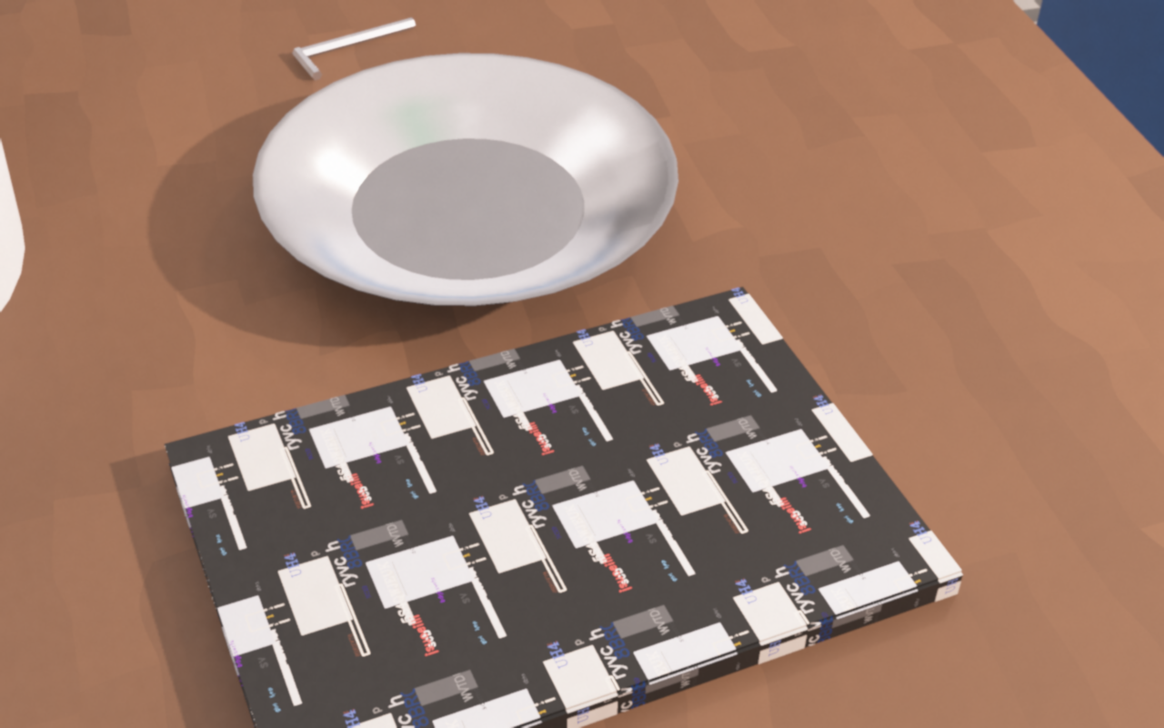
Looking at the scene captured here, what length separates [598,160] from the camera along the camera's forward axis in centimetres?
61.0

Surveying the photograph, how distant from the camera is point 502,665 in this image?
17.15 inches

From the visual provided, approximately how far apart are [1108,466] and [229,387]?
0.949 feet

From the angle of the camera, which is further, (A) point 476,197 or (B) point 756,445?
(A) point 476,197

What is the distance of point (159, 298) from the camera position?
1.839 ft

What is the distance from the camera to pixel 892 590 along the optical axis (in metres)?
0.458

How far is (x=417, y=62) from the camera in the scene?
0.636 meters

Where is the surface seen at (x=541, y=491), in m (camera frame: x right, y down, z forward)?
(-0.012, 0.039, 0.483)

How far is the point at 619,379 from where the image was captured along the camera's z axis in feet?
1.706

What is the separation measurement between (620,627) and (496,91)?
0.878ft

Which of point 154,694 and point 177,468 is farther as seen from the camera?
point 177,468

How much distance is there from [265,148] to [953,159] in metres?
0.270

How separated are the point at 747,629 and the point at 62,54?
0.409 meters

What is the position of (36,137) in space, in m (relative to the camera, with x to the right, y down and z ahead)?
(-0.217, -0.090, 0.630)

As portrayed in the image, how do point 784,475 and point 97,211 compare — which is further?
point 97,211

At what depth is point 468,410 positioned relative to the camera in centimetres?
50.8

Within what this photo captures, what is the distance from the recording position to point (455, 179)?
23.95 inches

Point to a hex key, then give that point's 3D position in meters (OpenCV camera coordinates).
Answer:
[347,42], at (-0.101, -0.139, 0.682)
